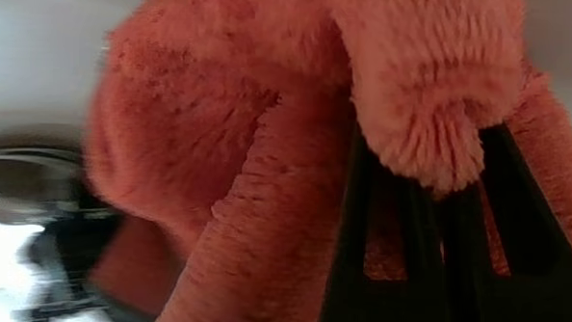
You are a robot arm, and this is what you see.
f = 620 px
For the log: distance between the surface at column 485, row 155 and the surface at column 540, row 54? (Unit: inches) My estimate is 1.7 inches.
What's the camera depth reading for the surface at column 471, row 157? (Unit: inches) Roughly 3.7 inches.
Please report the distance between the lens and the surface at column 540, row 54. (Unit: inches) I'd say 5.1 inches.
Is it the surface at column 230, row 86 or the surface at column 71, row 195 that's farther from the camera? It would be the surface at column 71, row 195.
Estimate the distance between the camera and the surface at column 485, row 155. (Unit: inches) 3.9 inches, roughly.
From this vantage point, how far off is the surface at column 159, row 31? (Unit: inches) Estimated at 4.5 inches.
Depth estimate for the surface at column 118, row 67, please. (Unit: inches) About 4.6 inches from the camera.
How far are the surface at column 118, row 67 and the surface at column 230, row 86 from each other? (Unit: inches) Estimated: 0.8 inches.
